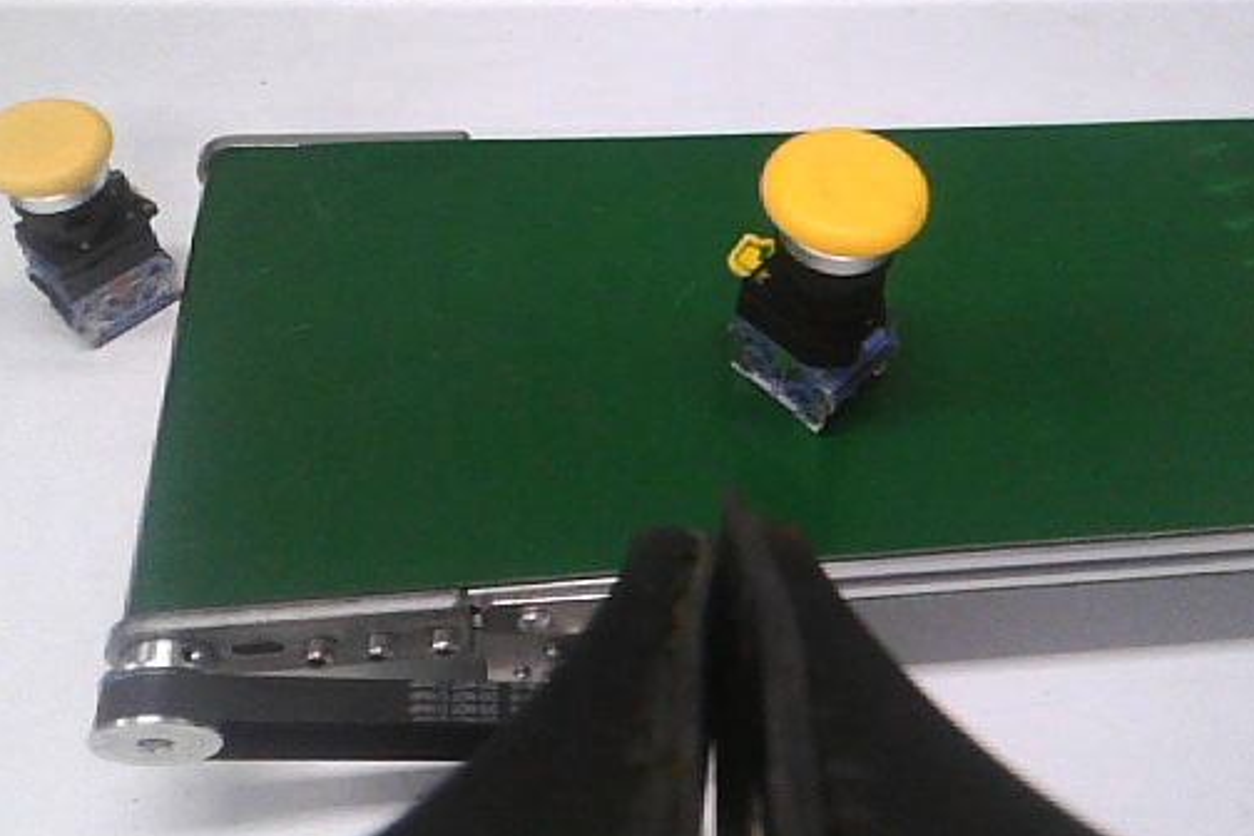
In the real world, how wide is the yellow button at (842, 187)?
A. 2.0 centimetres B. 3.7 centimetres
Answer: B
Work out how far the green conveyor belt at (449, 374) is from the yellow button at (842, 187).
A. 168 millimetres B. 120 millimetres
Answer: B
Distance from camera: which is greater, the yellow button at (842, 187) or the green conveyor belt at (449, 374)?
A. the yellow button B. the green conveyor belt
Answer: B
